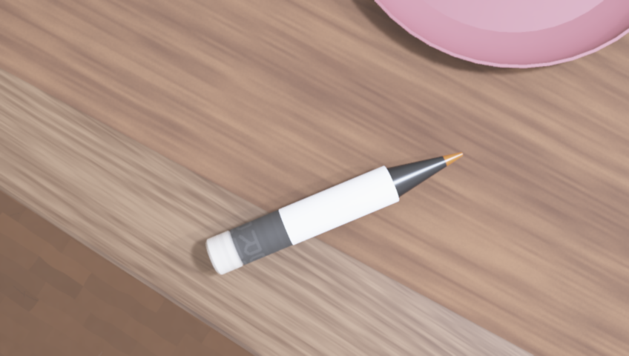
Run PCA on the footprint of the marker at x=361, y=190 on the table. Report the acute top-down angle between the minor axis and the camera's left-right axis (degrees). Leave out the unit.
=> 70
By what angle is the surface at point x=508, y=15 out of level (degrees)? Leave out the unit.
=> 0
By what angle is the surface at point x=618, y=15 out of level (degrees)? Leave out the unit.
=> 21
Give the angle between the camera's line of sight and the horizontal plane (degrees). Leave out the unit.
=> 87
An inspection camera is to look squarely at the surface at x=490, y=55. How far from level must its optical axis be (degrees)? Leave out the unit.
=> 61
